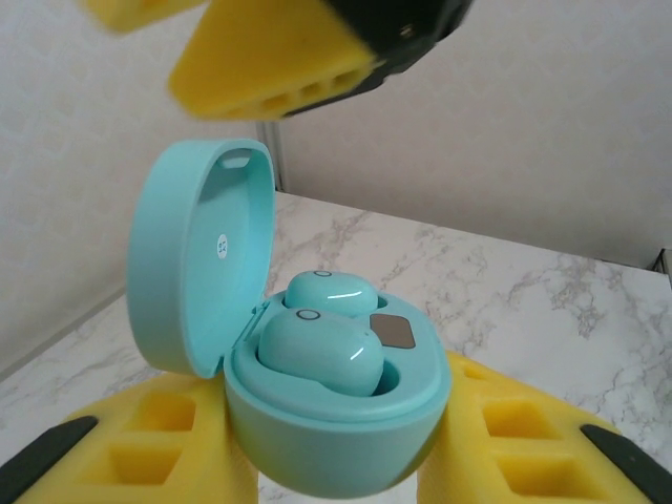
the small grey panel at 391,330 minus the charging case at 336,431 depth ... 2.8 cm
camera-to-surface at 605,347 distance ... 48.0 cm
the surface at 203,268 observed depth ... 7.6 cm
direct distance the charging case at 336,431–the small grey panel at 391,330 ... 3.1 cm
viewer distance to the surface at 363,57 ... 12.5 cm
